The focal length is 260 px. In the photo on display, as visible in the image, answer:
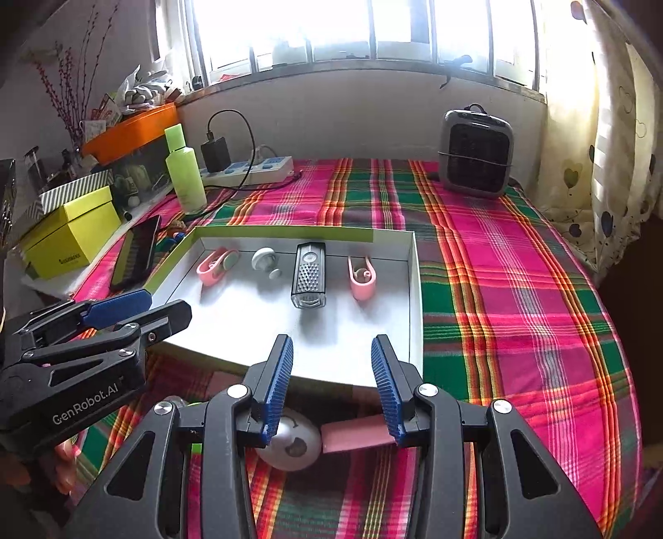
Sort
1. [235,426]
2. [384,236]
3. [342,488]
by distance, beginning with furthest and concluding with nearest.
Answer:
[384,236]
[342,488]
[235,426]

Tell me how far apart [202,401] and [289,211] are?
25.1 centimetres

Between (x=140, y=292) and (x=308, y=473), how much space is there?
0.166 m

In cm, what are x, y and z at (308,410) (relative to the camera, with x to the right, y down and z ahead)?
(-1.3, 8.6, 15.0)

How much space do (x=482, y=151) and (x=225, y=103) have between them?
0.578m

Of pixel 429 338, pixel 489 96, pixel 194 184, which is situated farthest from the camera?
pixel 489 96

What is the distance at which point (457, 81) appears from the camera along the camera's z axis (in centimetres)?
37.9

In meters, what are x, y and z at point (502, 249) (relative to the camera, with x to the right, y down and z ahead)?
(0.203, -0.034, 0.248)

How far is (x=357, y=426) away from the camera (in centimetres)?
12.1

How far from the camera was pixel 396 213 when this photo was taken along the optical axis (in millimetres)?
311

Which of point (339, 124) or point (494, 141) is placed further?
point (339, 124)

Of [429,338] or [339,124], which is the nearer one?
[429,338]

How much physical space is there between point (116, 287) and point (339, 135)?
53.1cm

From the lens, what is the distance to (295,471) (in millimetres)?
121

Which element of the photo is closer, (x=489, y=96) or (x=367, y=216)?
(x=367, y=216)

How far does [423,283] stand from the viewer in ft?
0.727

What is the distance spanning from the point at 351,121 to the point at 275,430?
586 millimetres

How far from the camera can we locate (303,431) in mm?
123

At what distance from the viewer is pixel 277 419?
80 millimetres

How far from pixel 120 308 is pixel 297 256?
0.156m

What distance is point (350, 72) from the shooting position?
1.370ft

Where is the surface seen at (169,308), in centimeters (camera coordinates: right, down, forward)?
(-9.2, 1.7, 12.5)

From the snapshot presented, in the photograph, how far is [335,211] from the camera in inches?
12.38
